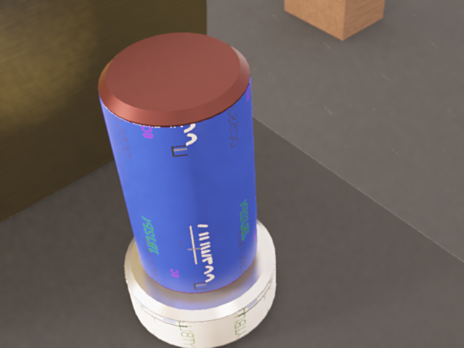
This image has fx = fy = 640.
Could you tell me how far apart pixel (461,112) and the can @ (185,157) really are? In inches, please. 71.1
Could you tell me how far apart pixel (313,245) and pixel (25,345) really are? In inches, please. 7.1
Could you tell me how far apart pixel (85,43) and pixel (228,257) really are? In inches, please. 6.3
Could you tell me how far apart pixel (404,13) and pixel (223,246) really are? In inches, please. 87.0
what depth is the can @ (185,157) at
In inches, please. 10.5
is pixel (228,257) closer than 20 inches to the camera Yes.
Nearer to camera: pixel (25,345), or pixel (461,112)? pixel (25,345)
